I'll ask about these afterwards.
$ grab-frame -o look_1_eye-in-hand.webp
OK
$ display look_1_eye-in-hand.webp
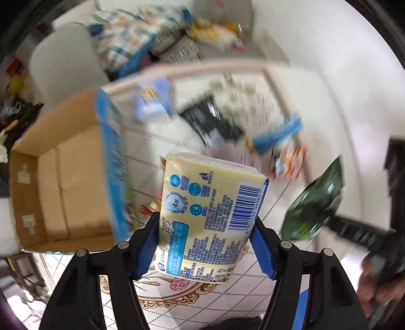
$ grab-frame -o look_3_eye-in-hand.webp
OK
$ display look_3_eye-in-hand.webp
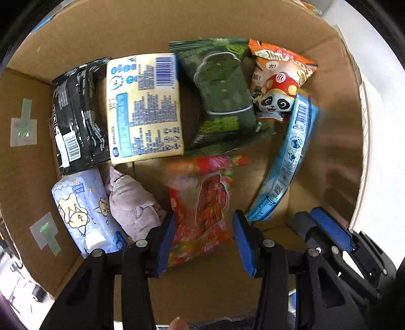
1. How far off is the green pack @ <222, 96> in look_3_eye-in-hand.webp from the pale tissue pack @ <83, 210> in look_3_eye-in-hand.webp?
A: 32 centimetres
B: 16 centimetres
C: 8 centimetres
B: 16 centimetres
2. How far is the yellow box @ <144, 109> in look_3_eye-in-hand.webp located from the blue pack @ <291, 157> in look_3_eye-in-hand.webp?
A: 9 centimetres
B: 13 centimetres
B: 13 centimetres
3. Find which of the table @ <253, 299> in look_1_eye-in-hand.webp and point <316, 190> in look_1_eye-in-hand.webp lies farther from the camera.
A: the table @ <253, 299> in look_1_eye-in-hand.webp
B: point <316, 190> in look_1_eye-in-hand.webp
A: the table @ <253, 299> in look_1_eye-in-hand.webp
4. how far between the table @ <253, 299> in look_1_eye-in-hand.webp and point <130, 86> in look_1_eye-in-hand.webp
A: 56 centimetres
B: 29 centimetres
A: 56 centimetres
